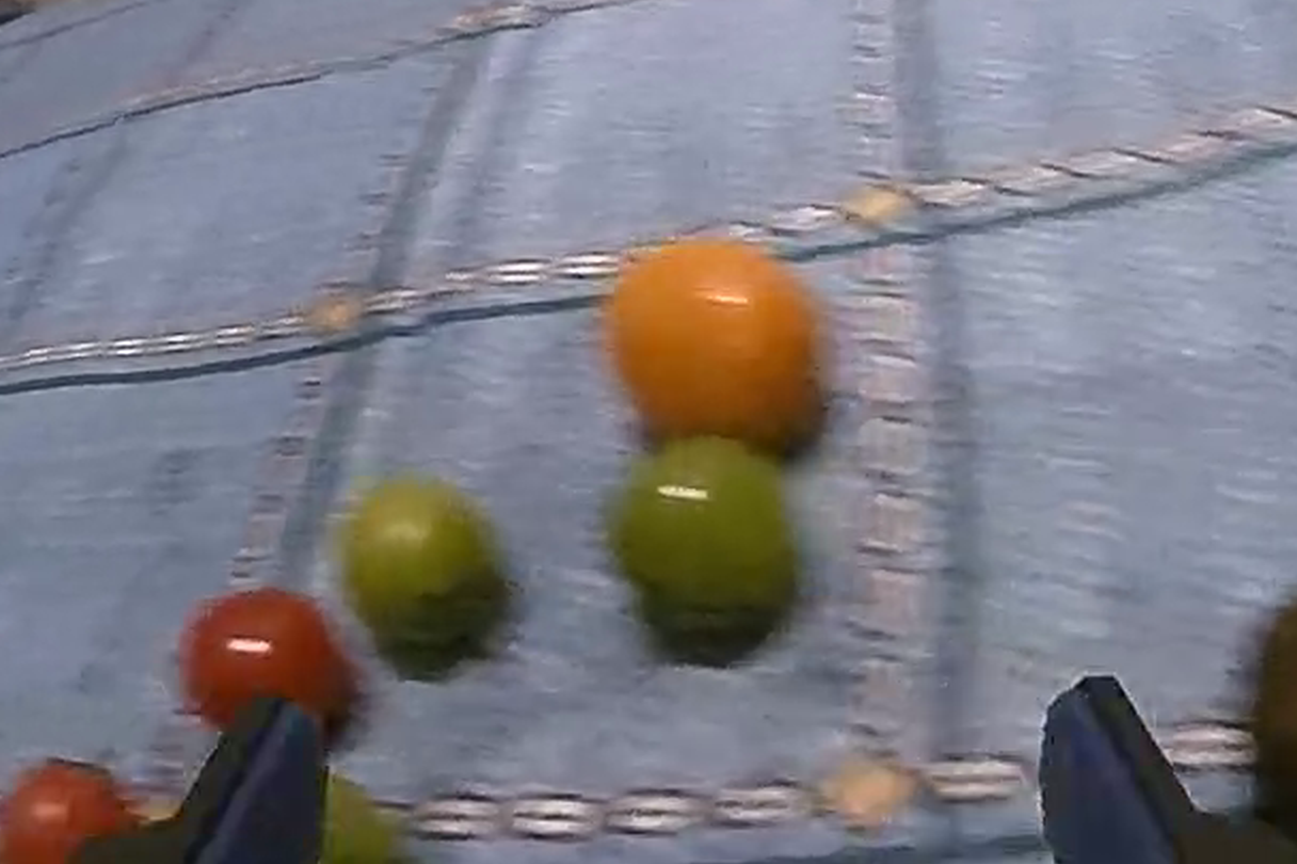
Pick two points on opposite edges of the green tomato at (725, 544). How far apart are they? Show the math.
True span: about 2.7 cm
Opposite edges: (621, 567), (794, 529)
Span in pixels = sqrt((794 - 621)^2 + (567 - 529)^2) = 177 px
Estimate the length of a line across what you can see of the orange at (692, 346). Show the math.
True span: about 3.6 cm
Opposite edges: (609, 346), (818, 346)
Span in pixels = 818 - 609 = 209 px
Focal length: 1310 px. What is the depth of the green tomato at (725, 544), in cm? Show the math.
Distance from the camera = focal length * true span / span in pixels = 1310 * 2.7 / 177 = 20.0 cm
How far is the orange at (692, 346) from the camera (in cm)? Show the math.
Distance from the camera = focal length * true span / span in pixels = 1310 * 3.6 / 209 = 22.6 cm
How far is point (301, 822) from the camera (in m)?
0.107
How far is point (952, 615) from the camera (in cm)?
19.5
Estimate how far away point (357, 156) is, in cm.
35.1
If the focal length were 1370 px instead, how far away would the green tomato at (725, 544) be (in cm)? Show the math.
Distance from the camera = focal length * true span / span in pixels = 1370 * 2.7 / 177 = 20.9 cm
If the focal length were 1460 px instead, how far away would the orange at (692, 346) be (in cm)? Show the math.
Distance from the camera = focal length * true span / span in pixels = 1460 * 3.6 / 209 = 25.1 cm
